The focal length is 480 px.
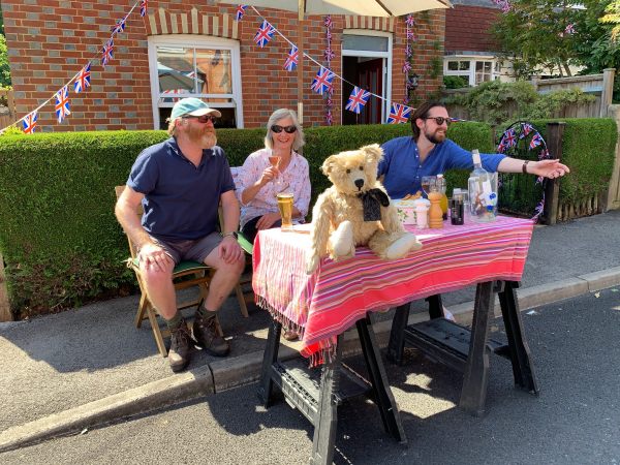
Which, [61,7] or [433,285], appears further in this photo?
[61,7]

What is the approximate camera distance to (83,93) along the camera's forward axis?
640 centimetres

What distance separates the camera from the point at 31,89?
6133 millimetres

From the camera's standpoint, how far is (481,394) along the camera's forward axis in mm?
2768

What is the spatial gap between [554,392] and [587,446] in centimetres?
53

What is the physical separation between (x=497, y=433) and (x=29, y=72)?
21.6ft

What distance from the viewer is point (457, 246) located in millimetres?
2576

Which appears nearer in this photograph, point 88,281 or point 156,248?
point 156,248

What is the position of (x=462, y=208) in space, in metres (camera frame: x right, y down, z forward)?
(0.88, -0.14, 2.74)

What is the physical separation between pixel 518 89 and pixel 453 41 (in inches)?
201

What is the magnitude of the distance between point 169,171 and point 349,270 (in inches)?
65.6

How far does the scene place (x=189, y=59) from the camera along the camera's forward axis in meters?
6.97

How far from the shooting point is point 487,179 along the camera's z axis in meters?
2.86

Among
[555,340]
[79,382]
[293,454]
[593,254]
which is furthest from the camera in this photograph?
[593,254]

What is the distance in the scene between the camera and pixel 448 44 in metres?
13.0

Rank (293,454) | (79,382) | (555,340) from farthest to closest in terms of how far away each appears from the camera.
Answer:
(555,340), (79,382), (293,454)

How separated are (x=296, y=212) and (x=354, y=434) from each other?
1.86 meters

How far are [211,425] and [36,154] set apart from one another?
2.63m

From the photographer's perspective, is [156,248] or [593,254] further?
[593,254]

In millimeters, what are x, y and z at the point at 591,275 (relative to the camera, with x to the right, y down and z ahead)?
(2914, 444, 4922)

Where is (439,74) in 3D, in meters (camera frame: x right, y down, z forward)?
(2.48, -3.01, 9.08)

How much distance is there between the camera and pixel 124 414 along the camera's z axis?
9.29ft

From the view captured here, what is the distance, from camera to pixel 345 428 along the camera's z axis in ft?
8.82
